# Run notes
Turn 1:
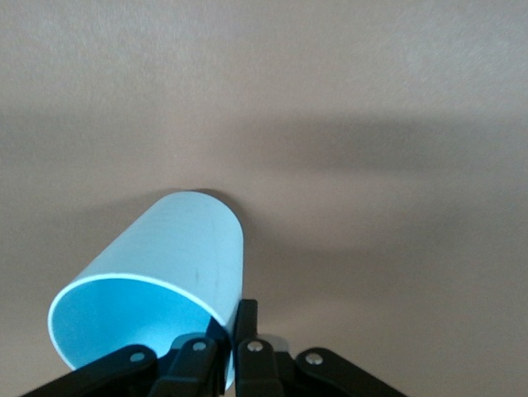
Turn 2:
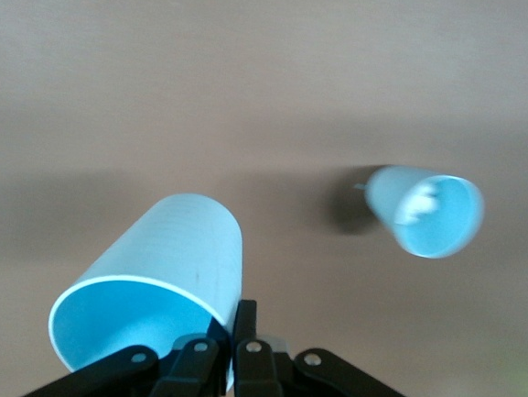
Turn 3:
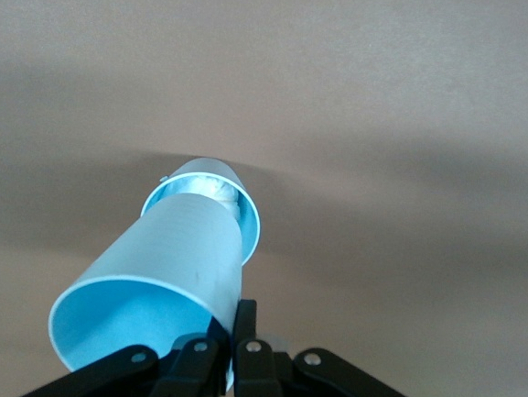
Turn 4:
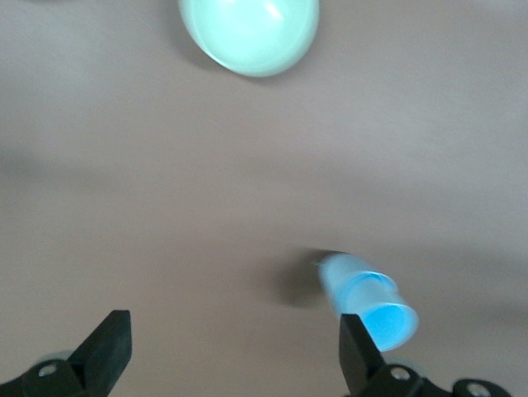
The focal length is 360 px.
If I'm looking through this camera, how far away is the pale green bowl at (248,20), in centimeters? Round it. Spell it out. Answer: Forty centimetres
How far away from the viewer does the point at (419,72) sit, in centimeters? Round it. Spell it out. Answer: Forty-seven centimetres
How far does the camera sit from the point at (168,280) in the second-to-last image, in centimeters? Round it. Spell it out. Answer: Twelve centimetres
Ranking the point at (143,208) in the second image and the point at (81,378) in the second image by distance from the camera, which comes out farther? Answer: The point at (143,208) in the second image
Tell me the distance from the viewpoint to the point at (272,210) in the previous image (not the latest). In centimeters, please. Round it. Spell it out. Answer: Thirty-one centimetres
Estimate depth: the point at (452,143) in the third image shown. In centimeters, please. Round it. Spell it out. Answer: Thirty-one centimetres
